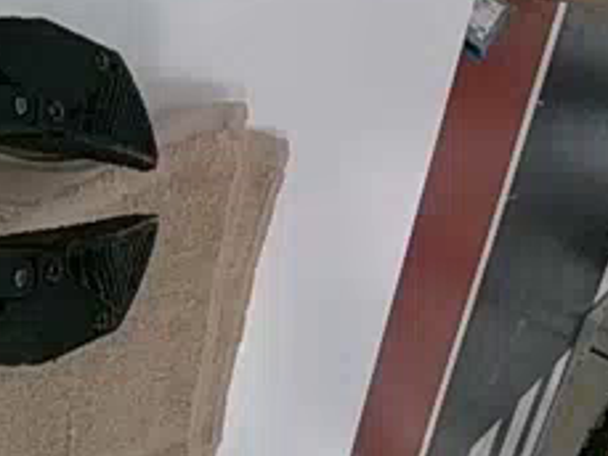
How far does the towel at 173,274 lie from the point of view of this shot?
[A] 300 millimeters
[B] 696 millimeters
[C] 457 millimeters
A
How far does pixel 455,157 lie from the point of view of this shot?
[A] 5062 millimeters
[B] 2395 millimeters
B
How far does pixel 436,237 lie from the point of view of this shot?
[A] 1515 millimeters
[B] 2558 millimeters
B
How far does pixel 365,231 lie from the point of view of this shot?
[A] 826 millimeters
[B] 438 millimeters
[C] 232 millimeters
B
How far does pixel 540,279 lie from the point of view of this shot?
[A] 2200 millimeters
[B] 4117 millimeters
B
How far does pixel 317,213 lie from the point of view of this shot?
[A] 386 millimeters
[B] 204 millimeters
A
